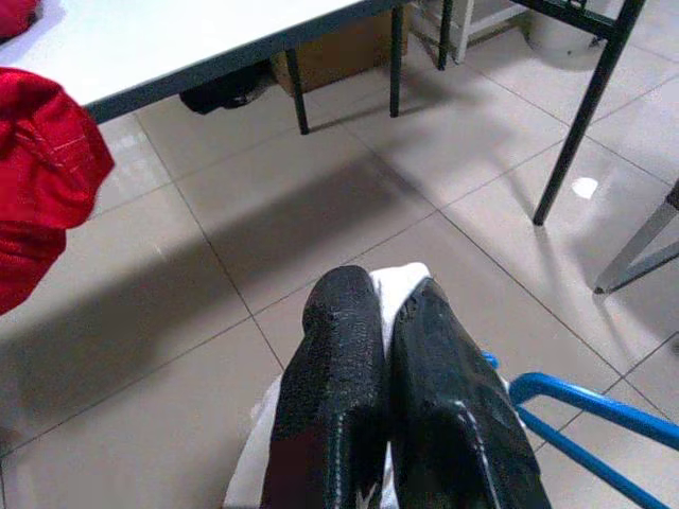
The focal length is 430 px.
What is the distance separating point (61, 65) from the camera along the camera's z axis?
35.3 cm

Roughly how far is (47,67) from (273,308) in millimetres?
711

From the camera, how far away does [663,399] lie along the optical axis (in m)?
0.84

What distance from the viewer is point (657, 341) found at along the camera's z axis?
2.941ft

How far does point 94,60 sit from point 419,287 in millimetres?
389

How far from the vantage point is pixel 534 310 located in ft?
3.14

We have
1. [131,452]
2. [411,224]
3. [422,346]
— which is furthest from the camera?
[411,224]

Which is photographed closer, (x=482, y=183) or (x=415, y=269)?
(x=415, y=269)

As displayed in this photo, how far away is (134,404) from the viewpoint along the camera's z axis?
90.1 cm

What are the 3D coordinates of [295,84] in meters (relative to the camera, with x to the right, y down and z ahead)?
(-0.137, -0.504, 1.240)

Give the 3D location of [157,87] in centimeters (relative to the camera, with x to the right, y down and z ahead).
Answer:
(-14.2, -13.1, 32.8)

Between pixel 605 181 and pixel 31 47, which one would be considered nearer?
pixel 31 47

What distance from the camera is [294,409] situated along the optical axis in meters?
0.06

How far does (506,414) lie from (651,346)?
105.1cm

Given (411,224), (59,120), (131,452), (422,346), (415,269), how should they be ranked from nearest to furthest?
(422,346), (415,269), (59,120), (131,452), (411,224)

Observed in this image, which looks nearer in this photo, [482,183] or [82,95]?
[82,95]

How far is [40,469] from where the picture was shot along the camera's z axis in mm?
848

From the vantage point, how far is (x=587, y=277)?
0.99m

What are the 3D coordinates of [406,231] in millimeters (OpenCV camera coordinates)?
(164, -67, 1106)

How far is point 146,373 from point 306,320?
38.64 inches

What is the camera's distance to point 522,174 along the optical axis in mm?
1190

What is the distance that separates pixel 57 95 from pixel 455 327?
0.31 meters

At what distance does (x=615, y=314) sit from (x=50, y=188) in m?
1.04
